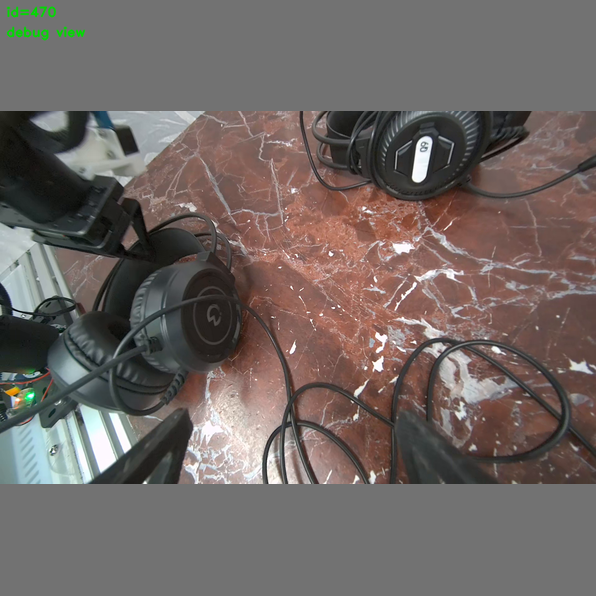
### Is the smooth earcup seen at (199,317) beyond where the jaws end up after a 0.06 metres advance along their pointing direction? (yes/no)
yes

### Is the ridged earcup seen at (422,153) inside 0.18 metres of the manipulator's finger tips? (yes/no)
no

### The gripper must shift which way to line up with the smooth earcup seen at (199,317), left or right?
left

